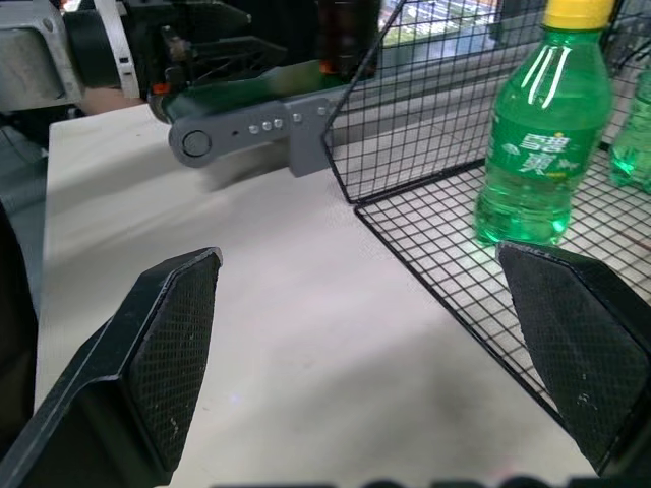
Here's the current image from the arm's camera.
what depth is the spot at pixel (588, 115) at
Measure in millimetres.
212 mm.
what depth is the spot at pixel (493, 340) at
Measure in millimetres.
226 mm.
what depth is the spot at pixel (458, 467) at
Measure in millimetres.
174 mm.
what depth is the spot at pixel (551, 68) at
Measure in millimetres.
210 mm.
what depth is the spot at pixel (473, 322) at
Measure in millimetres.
235 mm.
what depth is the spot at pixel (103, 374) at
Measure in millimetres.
56 mm.
